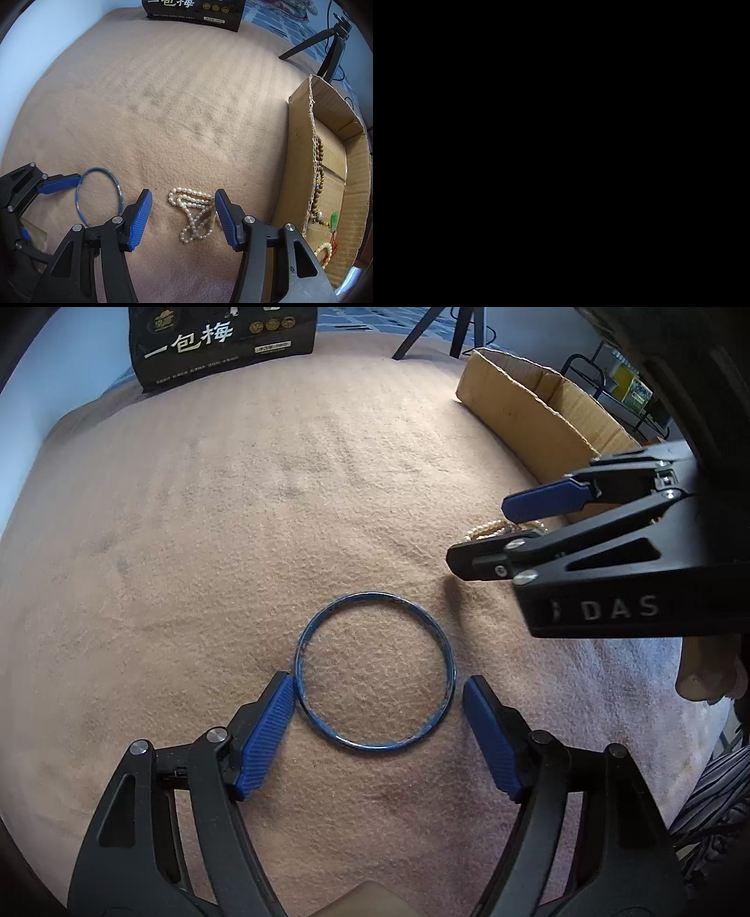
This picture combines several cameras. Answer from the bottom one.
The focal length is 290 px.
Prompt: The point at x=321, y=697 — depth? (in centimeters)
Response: 11.5 centimeters.

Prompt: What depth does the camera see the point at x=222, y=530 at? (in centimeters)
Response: 14.0 centimeters.

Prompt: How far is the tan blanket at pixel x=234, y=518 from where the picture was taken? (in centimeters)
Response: 14.5 centimeters.

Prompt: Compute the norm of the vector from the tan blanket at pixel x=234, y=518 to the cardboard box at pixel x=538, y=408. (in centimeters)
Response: 22.0 centimeters.

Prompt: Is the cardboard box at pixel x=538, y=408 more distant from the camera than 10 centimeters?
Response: Yep.

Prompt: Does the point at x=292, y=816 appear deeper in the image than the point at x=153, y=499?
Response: Nope.

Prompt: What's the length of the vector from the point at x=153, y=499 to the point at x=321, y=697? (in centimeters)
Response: 17.2 centimeters.

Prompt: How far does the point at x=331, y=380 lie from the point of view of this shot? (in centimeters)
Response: 22.7 centimeters.

